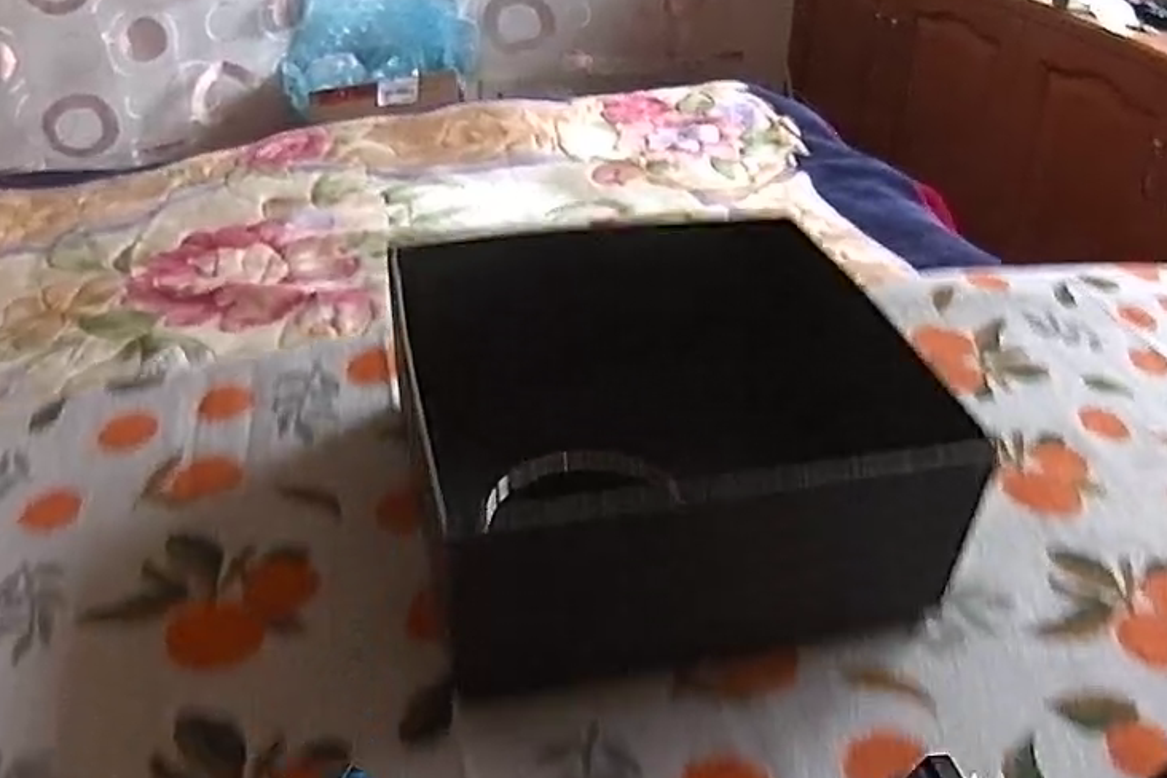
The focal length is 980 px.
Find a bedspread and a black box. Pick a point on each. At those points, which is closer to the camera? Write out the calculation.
Bedspread: pixel (27, 670), depth ≈ 21.5 cm
Black box: pixel (675, 432), depth ≈ 30.1 cm
Depths: 21.5 < 30.1
Closer: bedspread
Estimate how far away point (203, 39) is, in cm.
164.3
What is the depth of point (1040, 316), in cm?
38.4
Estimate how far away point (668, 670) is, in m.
0.23
